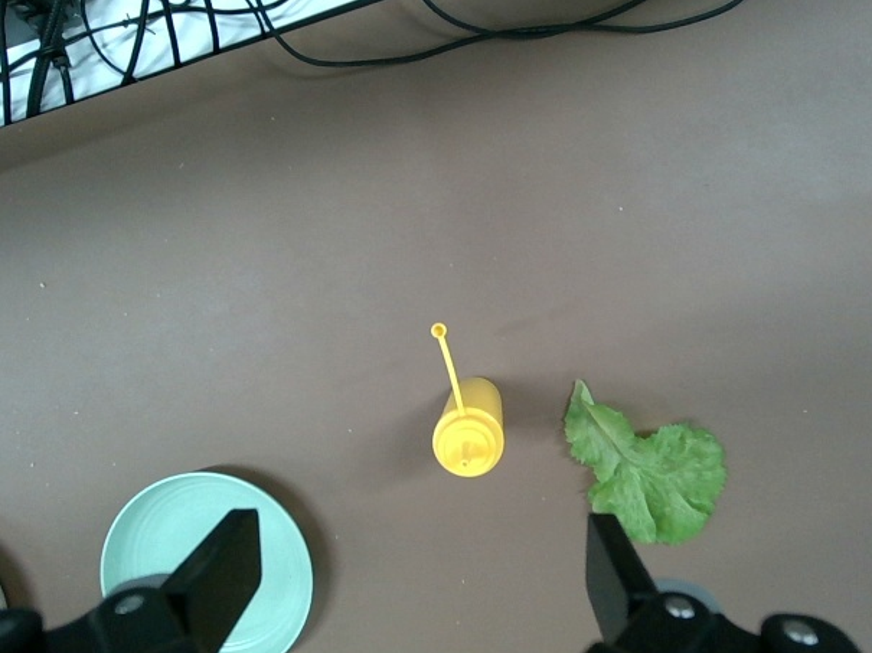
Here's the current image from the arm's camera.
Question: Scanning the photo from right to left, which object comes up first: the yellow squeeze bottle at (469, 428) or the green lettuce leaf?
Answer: The green lettuce leaf

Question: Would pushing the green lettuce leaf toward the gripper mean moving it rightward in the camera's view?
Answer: No

